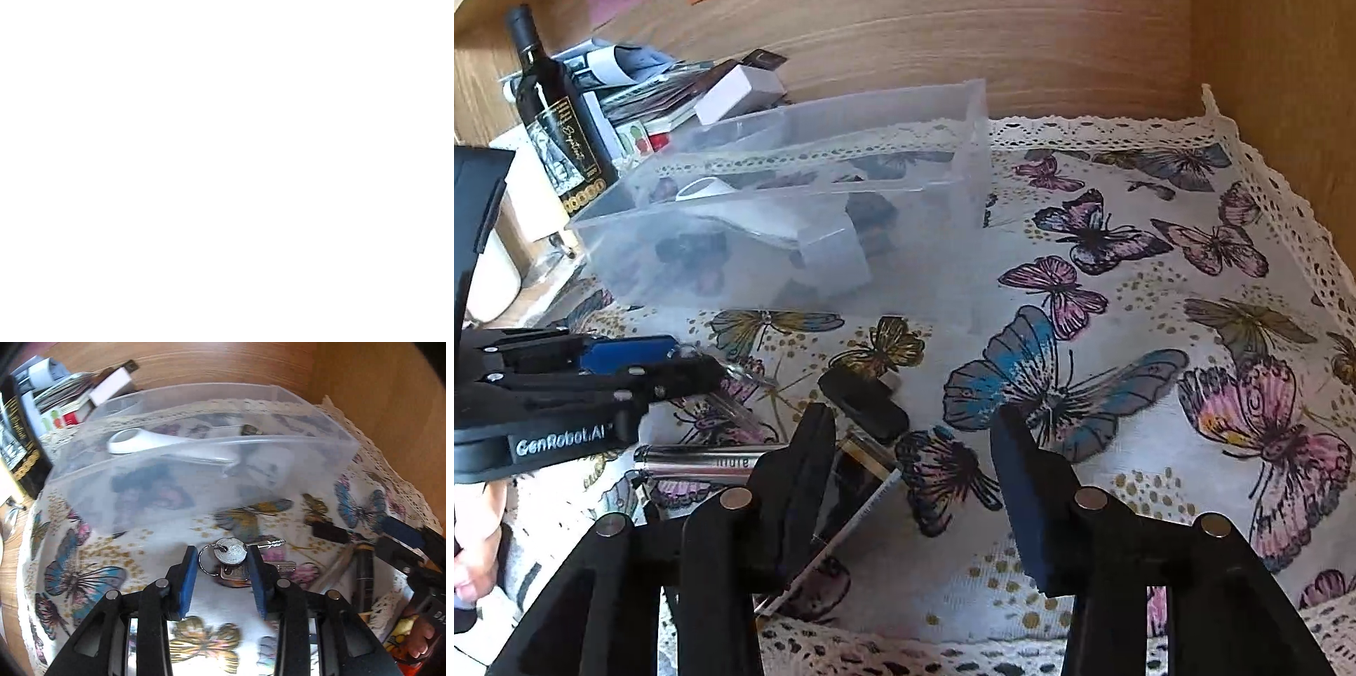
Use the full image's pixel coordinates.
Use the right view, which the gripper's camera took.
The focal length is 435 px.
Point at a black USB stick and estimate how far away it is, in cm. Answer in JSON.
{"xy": [866, 402], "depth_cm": 17.1}
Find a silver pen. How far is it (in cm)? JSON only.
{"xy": [704, 461], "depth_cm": 14.9}
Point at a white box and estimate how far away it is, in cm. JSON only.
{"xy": [732, 96], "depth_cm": 36.4}
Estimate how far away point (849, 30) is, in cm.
36.8
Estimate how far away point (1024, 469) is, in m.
0.09
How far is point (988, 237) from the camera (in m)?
0.24
